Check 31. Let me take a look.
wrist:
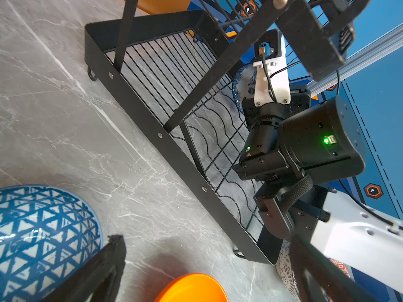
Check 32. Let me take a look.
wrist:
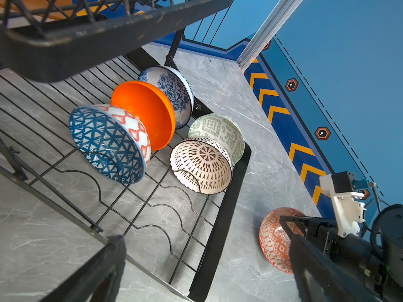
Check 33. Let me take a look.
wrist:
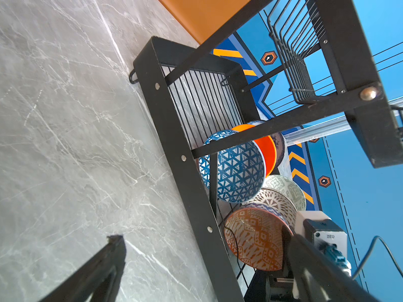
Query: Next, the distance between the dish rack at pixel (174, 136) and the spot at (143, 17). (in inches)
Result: 9.6 inches
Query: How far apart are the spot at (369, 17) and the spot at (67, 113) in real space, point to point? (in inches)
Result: 25.4 inches
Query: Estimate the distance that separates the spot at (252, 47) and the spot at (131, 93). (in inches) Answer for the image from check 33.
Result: 15.0 inches
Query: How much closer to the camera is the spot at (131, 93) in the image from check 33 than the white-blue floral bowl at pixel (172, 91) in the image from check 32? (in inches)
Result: 3.9 inches
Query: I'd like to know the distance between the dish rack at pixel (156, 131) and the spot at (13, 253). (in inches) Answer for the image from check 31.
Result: 7.2 inches
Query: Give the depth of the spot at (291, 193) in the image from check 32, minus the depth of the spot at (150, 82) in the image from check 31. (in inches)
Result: 7.1 inches
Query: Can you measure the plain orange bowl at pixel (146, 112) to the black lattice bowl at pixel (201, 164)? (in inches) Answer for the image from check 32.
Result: 5.5 inches
